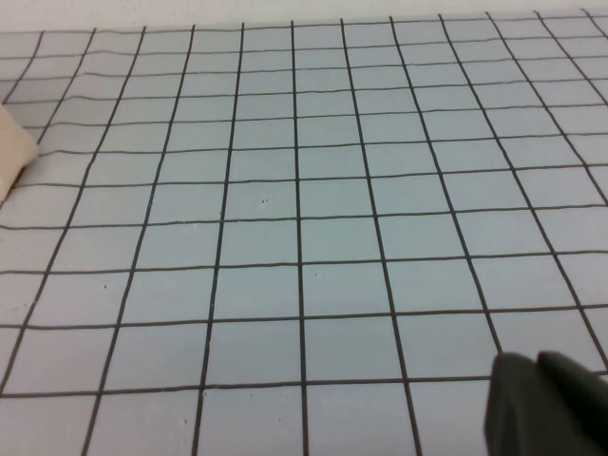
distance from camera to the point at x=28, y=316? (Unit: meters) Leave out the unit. 0.324
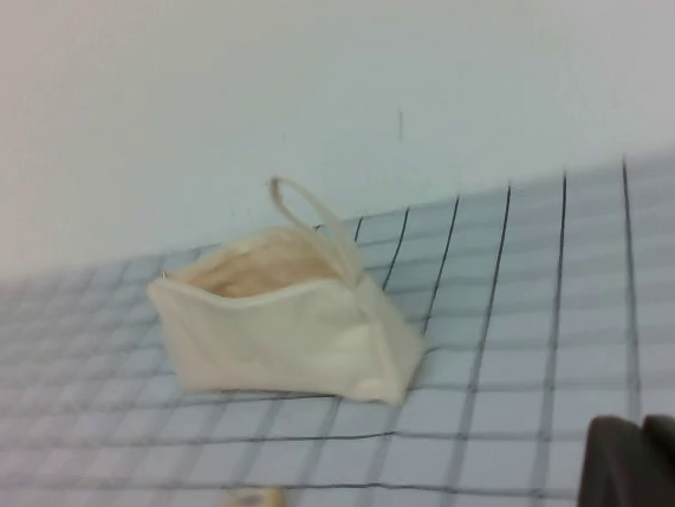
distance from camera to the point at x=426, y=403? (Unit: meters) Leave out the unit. 0.474
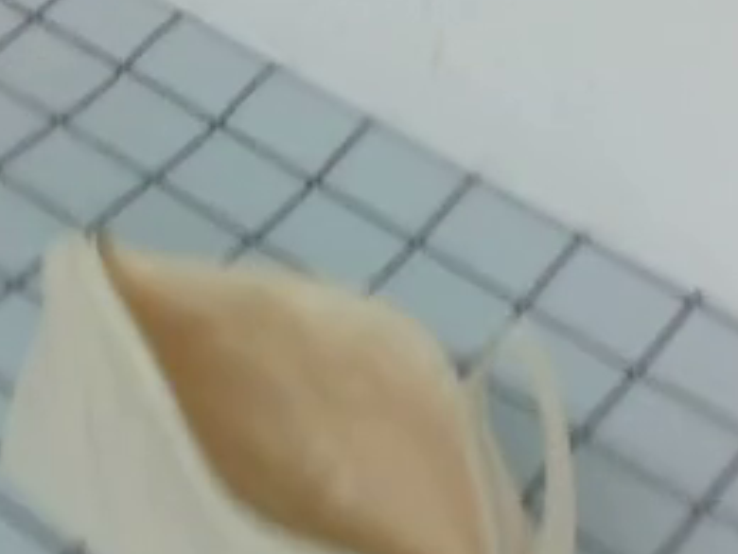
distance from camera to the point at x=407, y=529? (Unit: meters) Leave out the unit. 0.515
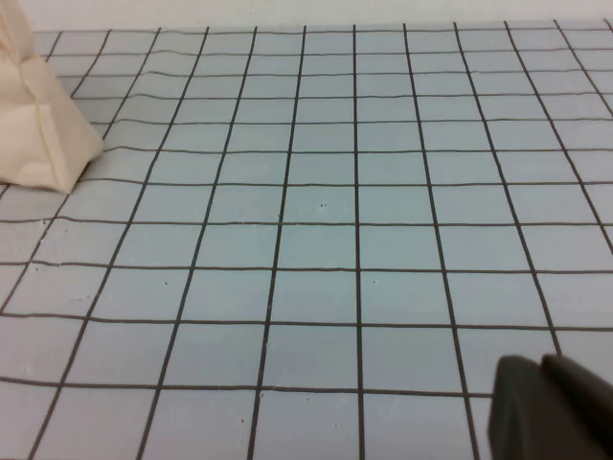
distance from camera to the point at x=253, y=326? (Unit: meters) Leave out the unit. 0.321
